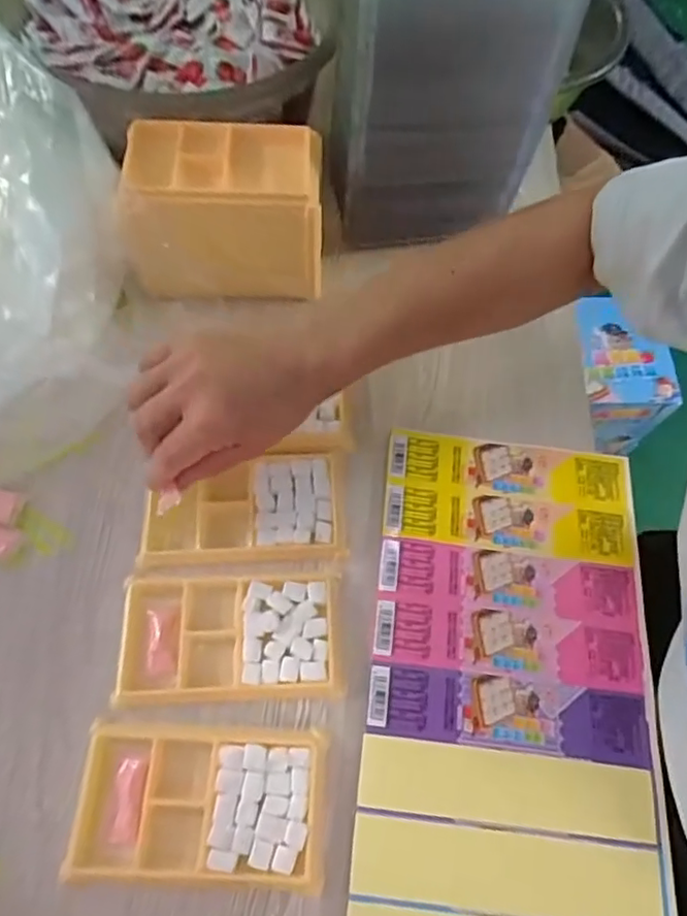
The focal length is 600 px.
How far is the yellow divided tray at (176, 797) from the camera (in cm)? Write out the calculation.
Edges: (77, 804), (324, 816)
Actual size ≈ 13.6 cm
Size in pixels = sqrt((324 - 77)^2 + (816 - 804)^2) = 247 px
Depth = focal length * actual size / size in pixels = 600 * 13.6 / 247 = 33.0 cm
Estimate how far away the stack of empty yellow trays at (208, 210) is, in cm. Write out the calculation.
Edges: (119, 210), (322, 210)
Actual size ≈ 15.2 cm
Size in pixels = 322 - 119 = 203 px
Depth = focal length * actual size / size in pixels = 600 * 15.2 / 203 = 44.9 cm
